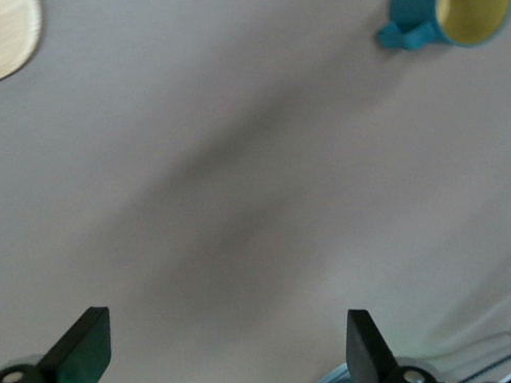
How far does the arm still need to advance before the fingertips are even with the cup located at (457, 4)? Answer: 28.3 cm
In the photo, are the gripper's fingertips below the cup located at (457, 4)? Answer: yes
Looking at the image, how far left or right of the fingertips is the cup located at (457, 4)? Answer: right: 22.7 cm
